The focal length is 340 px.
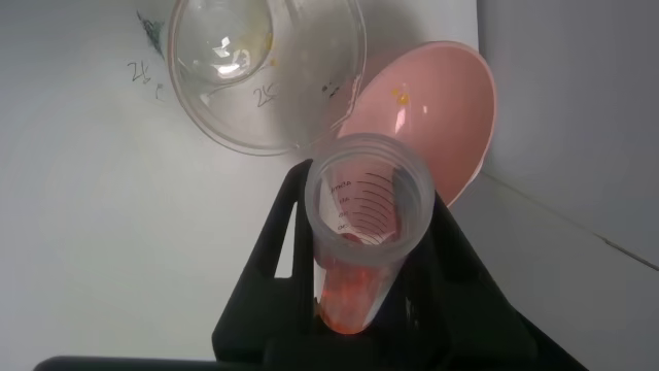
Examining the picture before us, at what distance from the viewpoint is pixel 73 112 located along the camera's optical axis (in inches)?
7.56

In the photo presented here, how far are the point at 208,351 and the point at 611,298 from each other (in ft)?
1.464

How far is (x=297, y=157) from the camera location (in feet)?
0.920

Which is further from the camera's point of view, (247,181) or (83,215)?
(247,181)

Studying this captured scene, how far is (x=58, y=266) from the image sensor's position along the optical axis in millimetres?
230

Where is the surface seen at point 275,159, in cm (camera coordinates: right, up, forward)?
(-4.2, 2.4, 27.2)

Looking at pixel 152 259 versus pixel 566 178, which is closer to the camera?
pixel 152 259

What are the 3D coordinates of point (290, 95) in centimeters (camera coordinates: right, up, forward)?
(-2.7, 7.0, 25.1)

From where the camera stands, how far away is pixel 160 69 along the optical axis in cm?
20.3

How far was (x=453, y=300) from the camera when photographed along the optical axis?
70 mm

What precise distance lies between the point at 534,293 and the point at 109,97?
1.944ft

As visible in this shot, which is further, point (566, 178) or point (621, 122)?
point (566, 178)

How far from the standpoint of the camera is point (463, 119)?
0.279 metres

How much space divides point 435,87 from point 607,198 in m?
0.191

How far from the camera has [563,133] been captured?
29.8 cm

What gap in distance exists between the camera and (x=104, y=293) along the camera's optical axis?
0.256 meters

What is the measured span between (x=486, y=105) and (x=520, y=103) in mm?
89
